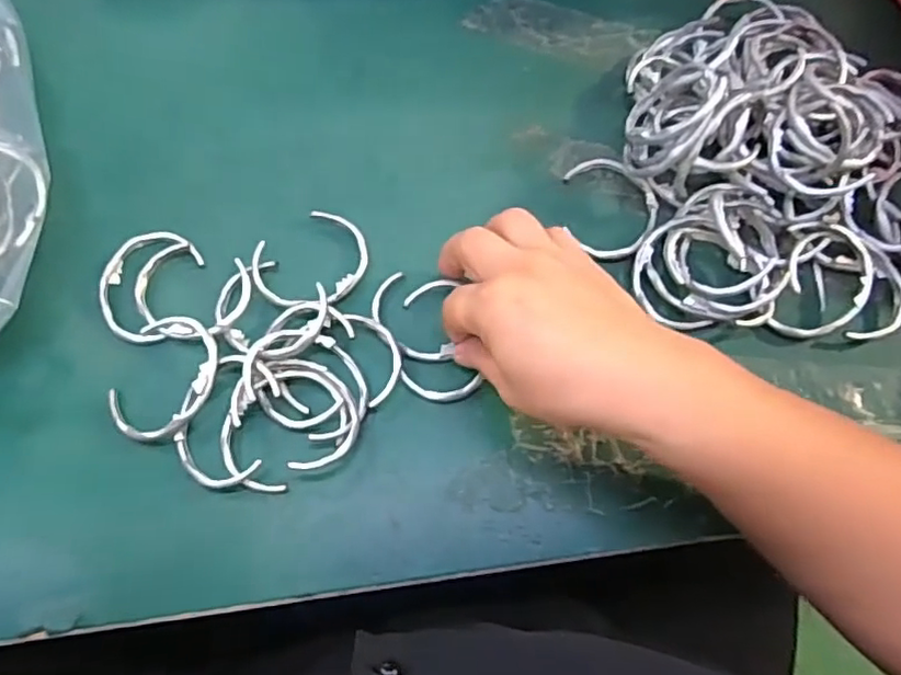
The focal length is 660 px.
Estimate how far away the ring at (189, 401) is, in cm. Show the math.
Endpoints: (208, 329), (126, 437)
Physical span ≈ 7.2 cm
Span in pixels = √((208 − 126)² + (437 − 329)²) = 136 px
Distance = focal length × physical span / span in pixels = 660 × 7.2 / 136 = 34.9 cm
